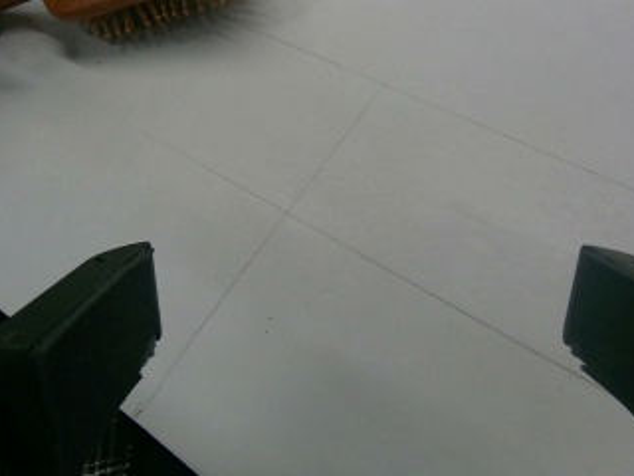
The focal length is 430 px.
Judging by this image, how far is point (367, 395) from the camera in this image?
0.169 metres

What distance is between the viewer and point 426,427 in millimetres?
163

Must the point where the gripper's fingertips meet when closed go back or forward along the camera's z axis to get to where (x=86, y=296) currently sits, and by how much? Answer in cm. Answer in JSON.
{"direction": "back", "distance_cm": 4.1}

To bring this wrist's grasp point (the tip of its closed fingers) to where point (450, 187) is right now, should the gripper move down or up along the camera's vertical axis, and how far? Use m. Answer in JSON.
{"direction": "up", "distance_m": 0.031}

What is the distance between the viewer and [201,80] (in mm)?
246

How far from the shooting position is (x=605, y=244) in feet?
0.620

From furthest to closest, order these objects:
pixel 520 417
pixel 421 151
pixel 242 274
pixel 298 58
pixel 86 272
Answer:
pixel 298 58 → pixel 421 151 → pixel 242 274 → pixel 520 417 → pixel 86 272

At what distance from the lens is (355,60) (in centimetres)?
24.3

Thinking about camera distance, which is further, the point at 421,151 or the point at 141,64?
the point at 141,64

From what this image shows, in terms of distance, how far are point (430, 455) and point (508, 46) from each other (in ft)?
0.707

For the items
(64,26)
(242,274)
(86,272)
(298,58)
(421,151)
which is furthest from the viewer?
(64,26)

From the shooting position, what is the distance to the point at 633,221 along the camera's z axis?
192 millimetres

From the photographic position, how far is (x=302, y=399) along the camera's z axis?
0.170 meters

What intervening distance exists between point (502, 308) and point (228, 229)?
0.127m

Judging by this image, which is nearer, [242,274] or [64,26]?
[242,274]

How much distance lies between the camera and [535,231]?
194mm

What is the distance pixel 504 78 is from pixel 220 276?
0.182 m

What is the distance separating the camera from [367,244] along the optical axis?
0.197 metres

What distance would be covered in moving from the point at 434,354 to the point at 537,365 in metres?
0.040

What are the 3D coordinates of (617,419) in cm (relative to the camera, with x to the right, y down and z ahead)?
(11.2, 6.8, 15.9)

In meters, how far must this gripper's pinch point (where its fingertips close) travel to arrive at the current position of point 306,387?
0.082

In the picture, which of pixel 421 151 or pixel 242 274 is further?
pixel 421 151

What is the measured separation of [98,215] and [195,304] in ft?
0.236

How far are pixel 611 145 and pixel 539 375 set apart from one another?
4.82 inches

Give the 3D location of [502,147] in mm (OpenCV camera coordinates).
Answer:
(92, -45, 213)

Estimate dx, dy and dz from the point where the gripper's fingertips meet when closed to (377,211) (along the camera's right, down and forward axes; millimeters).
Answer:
(19, -19, 91)

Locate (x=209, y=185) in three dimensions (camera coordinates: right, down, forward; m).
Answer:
(-0.054, -0.026, 0.216)
